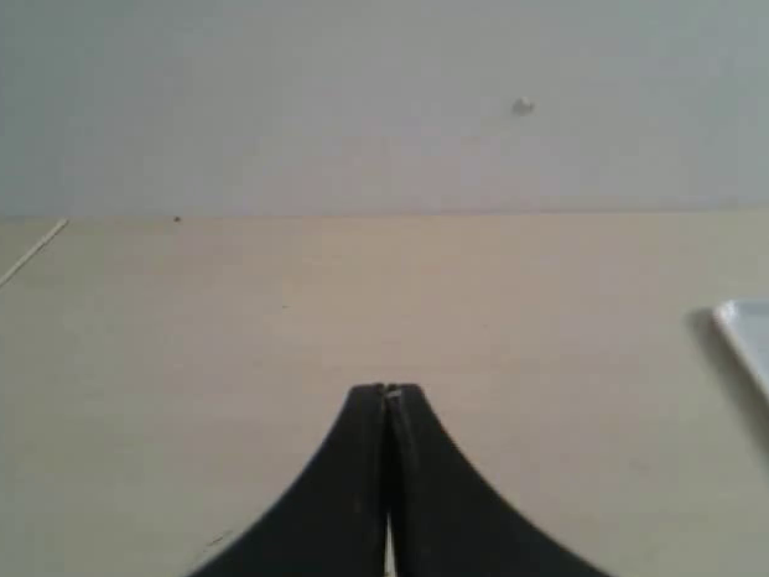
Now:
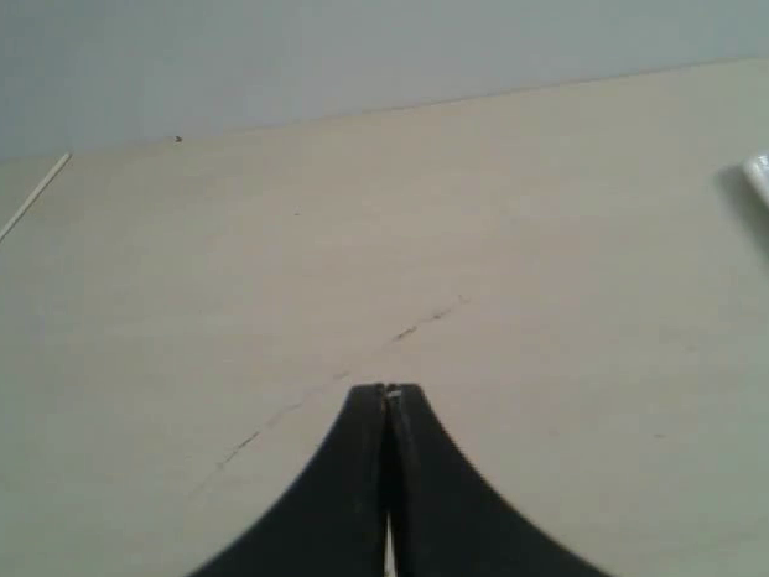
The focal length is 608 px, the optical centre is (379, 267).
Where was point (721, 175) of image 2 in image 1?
[692, 316]
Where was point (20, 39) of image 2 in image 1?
[41, 108]
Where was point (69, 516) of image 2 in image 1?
out of view
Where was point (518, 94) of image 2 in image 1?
[505, 215]
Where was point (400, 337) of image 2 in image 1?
hidden
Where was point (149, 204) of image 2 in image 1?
[140, 279]
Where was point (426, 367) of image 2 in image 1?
hidden
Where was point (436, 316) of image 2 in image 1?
hidden
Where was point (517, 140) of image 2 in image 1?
[502, 258]
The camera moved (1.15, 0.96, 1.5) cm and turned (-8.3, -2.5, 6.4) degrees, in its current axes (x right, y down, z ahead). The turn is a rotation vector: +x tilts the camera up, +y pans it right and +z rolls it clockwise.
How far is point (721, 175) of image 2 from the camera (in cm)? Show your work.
In image 1: (692, 316)
Lens distortion: small
With the camera's turn undone = (692, 316) rotated by (8.3, 2.5, -6.4) degrees = (726, 190)
Disparity in y = 190 - 175 = 15 px
Pixels from centre = 190 - 267 = -77 px
Depth = (focal length × move down - pixels from centre × move ahead) / disparity = (608 × 0.96 - (-77) × 1.5) / 15 = (583.68 - (-115.5)) / 15 = 699.18 / 15 = 46.6 cm
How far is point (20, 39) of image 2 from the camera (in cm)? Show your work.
In image 1: (41, 108)
Lens distortion: small
With the camera's turn undone = (41, 108) rotated by (8.3, 2.5, -6.4) degrees = (40, 54)
Disparity in x = 40 - 20 = 20 px
Pixels from centre = 40 - 379 = -339 px
Depth = (focal length × move right - pixels from centre × move ahead) / disparity = (608 × 1.15 - (-339) × 1.5) / 20 = (699.2 - (-508.5)) / 20 = 1207.7 / 20 = 60.4 cm
